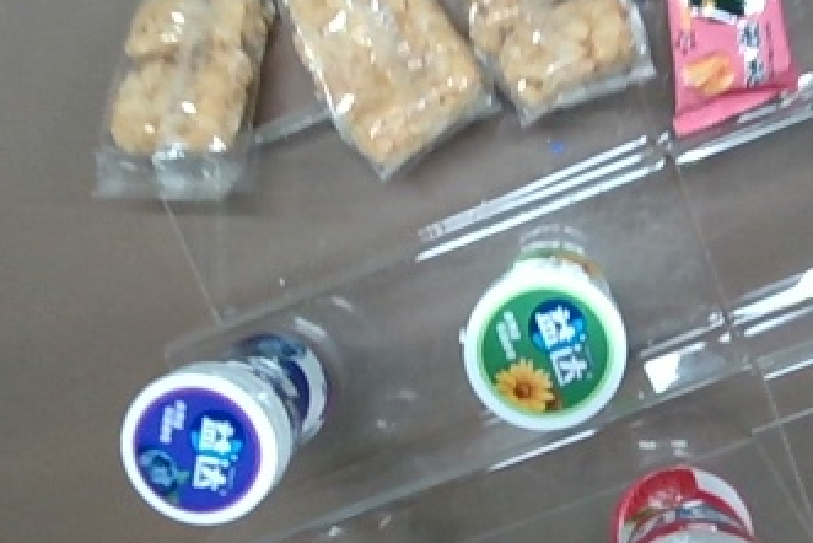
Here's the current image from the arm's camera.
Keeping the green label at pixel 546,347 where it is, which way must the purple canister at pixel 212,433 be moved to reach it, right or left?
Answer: Right
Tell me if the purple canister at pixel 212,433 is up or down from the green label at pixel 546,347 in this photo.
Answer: Down
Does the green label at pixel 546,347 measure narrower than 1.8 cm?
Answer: No
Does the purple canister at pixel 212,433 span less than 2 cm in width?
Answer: No
